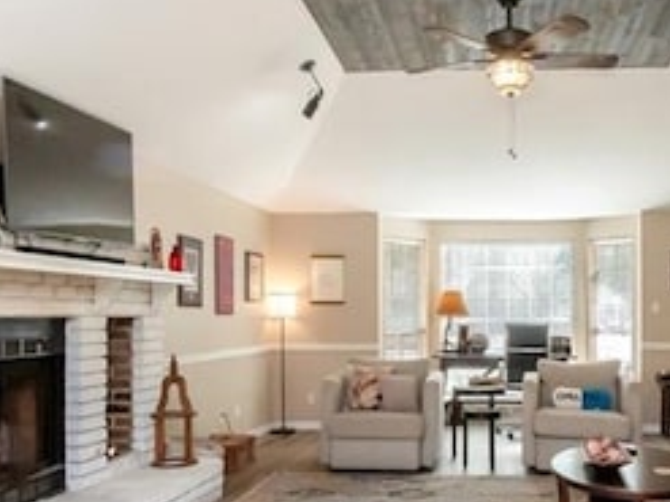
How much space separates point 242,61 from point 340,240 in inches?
141

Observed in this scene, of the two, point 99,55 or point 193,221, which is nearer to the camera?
point 99,55

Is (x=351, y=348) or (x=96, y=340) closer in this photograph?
(x=96, y=340)

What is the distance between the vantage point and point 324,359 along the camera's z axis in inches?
341

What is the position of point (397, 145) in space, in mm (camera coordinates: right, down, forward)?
(622, -965, 7371)

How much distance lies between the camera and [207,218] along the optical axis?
7012 millimetres

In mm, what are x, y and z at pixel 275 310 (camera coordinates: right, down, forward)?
(-556, 634, 8278)

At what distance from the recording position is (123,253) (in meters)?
5.14

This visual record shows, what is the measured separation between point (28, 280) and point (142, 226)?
1652mm

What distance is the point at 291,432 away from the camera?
819 centimetres

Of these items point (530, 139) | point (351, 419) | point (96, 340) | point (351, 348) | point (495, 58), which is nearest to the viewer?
point (495, 58)

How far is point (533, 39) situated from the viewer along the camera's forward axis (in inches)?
159

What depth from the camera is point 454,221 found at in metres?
9.26

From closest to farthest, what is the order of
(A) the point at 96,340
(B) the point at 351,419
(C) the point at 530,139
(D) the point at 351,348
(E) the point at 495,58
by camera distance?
1. (E) the point at 495,58
2. (A) the point at 96,340
3. (B) the point at 351,419
4. (C) the point at 530,139
5. (D) the point at 351,348

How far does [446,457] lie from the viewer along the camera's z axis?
6.54m

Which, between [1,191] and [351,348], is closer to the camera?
[1,191]

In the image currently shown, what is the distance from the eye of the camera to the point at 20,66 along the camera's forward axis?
166 inches

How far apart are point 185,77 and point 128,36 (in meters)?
0.73

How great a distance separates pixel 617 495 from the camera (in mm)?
3259

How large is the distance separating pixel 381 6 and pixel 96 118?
5.92 feet

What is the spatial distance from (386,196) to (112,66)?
4.14m

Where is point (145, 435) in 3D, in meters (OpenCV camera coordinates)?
(-1.21, 1.24, 5.41)

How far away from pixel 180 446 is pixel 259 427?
2141 mm
